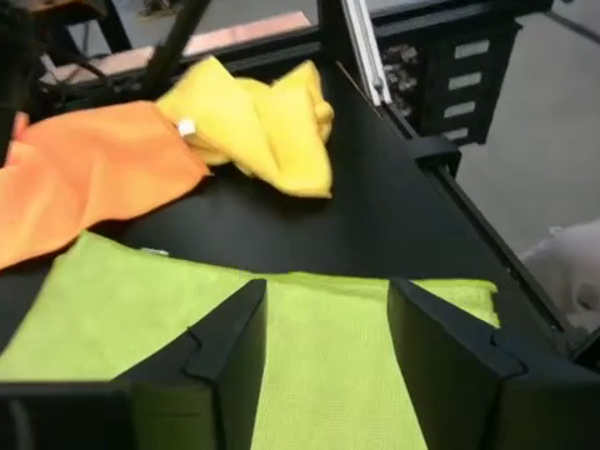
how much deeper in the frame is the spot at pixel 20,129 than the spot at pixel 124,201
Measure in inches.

2.7 in.

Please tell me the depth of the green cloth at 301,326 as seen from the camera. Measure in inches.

9.8 in.

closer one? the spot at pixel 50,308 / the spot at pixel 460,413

The spot at pixel 460,413.

